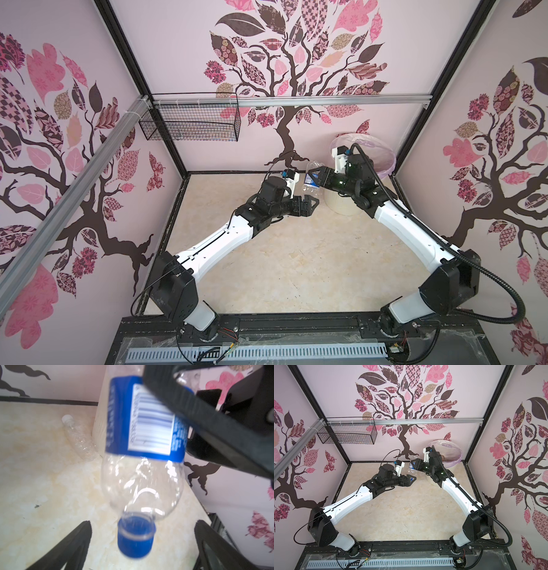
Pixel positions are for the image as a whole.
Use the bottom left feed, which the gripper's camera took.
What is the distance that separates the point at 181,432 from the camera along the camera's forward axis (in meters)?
0.064

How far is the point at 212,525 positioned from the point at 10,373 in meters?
0.919

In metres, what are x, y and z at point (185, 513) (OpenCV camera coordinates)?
(0.215, 0.188, 0.505)

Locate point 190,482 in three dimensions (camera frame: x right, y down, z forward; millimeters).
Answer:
(323, 82, 673)

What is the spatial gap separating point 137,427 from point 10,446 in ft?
1.264

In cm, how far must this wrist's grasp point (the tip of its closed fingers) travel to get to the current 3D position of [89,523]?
4.3

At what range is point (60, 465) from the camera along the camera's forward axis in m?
0.330

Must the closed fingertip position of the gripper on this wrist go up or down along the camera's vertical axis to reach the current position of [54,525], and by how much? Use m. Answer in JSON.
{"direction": "down", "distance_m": 0.076}

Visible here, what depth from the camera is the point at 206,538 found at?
0.080 meters

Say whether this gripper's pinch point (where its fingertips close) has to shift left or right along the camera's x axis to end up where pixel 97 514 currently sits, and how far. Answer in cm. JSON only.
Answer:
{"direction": "left", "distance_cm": 11.3}

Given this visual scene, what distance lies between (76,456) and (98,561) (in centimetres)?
27.2

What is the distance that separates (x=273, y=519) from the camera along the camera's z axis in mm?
458

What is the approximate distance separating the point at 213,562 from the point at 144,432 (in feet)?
0.306

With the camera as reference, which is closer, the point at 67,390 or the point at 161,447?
the point at 161,447

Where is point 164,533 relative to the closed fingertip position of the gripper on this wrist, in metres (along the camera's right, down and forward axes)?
(0.094, 0.171, 0.315)

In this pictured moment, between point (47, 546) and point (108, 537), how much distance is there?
13.1 cm

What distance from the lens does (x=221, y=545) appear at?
0.066 meters

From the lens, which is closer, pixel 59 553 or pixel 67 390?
pixel 59 553

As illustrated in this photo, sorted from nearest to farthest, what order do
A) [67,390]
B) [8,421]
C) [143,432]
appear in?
1. [143,432]
2. [8,421]
3. [67,390]

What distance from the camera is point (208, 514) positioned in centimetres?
63.1

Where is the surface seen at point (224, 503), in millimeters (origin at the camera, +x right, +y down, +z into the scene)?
(450, 170, 573)

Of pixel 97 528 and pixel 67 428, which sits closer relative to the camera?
pixel 97 528

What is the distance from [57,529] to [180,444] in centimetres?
32.6

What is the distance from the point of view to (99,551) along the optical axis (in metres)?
0.298

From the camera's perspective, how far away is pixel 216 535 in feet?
0.240

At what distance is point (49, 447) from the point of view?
33.6 centimetres

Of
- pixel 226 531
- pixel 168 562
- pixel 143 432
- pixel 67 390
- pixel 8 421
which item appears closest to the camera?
pixel 143 432
